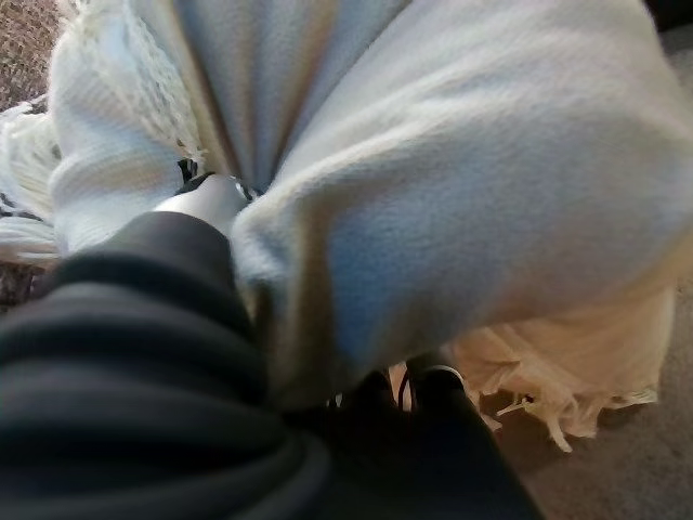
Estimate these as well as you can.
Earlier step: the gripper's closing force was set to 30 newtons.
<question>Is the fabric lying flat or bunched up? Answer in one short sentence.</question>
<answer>The fabric is bunched up in loose folds.</answer>
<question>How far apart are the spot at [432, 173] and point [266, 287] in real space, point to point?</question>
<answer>approx 3.7 cm</answer>
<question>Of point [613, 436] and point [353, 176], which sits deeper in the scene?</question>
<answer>I'd go with point [613, 436].</answer>
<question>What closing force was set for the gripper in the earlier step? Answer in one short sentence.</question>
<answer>The closing force was set to 30 newtons.</answer>
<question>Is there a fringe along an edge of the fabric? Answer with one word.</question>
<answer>Yes</answer>
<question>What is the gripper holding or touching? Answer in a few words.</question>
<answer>A pale fringed cloth</answer>
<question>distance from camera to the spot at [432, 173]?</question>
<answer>Its depth is about 6.0 cm.</answer>
